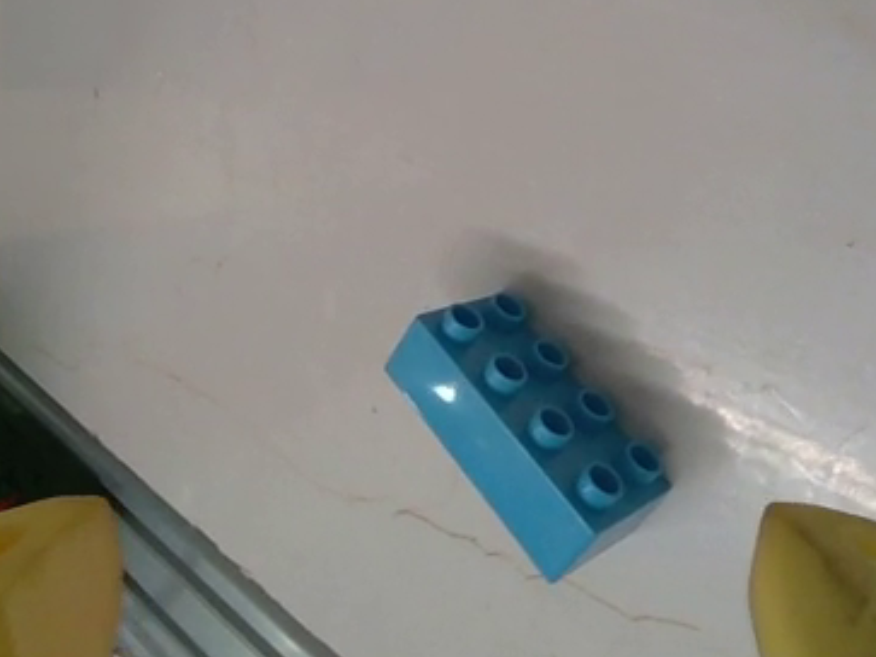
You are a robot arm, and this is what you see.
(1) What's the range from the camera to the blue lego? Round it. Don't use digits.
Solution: twenty centimetres
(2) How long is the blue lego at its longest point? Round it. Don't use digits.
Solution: six centimetres
